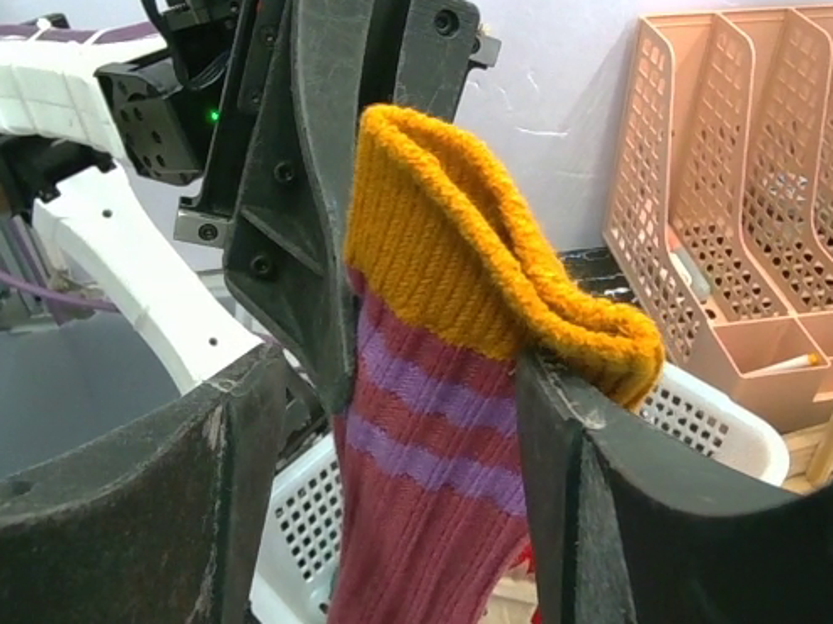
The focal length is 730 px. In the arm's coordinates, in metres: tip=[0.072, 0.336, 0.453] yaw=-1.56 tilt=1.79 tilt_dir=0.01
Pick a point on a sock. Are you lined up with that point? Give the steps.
Sock: at (472, 296)
Going straight down, the gripper lands at: (397, 357)
Error right in the picture: about 0.014 m
Error up in the picture: about -0.004 m
Picture right, in the arm's axes = (cos(yaw), sin(yaw)) = (cos(-1.56), sin(-1.56)) = (0.011, -1.000)
Picture up, in the arm's axes = (-sin(yaw), cos(yaw)) = (1.000, 0.011)
Move = error right * picture right + error up * picture up = 0.014 * (0.011, -1.000) + (-0.004) * (1.000, 0.011) = (-0.004, -0.014) m
Goal = tip + move = (0.072, 0.336) + (-0.004, -0.014) = (0.068, 0.322) m
Distance to move = sqrt((-0.004)^2 + (-0.014)^2) = 0.015 m
Lined up (within 0.02 m)? 0.015 < 0.02, so yes
